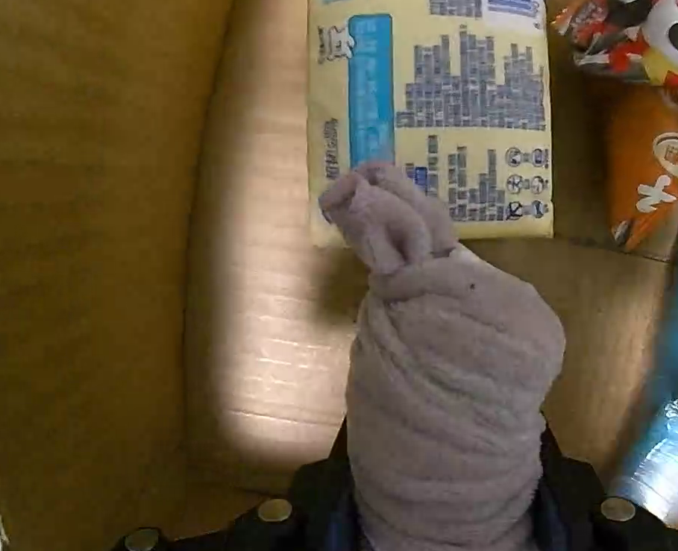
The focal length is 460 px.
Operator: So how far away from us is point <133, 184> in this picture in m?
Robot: That's 0.103 meters.
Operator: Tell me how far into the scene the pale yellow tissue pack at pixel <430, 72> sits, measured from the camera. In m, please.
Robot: About 0.094 meters from the camera.
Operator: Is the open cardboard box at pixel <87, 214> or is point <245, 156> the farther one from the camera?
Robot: Point <245, 156>, by depth.
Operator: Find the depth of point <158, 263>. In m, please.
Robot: Depth: 0.127 meters.
